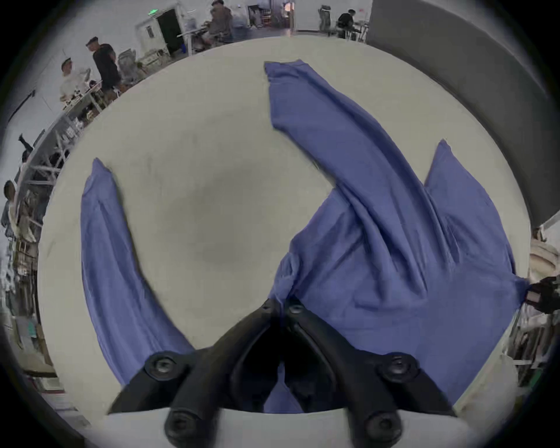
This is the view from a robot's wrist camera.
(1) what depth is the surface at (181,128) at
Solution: Depth: 18.7 cm.
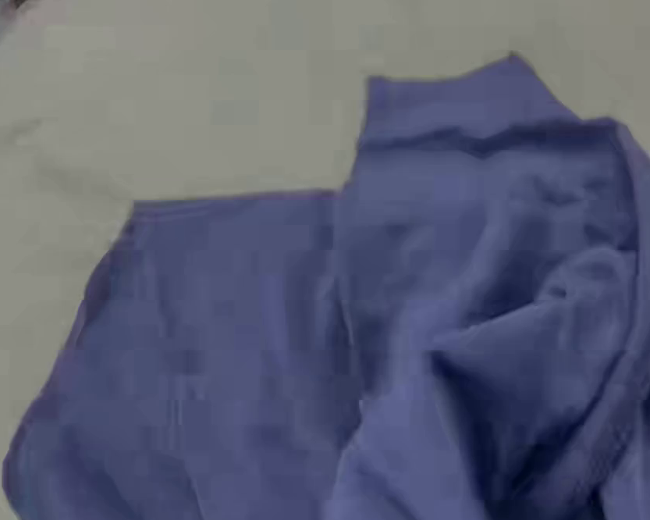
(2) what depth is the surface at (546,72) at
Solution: Depth: 18.8 cm.
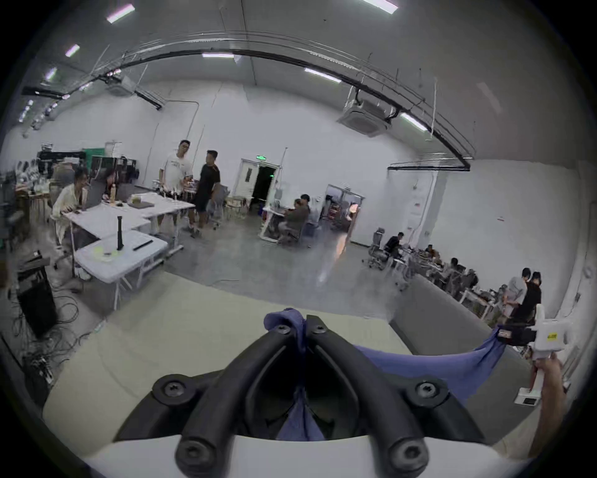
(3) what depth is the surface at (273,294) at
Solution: Depth: 225.2 cm.
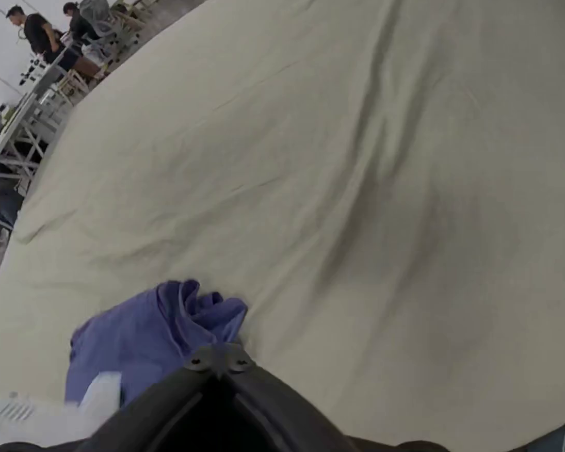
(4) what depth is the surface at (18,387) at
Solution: Depth: 41.5 cm.
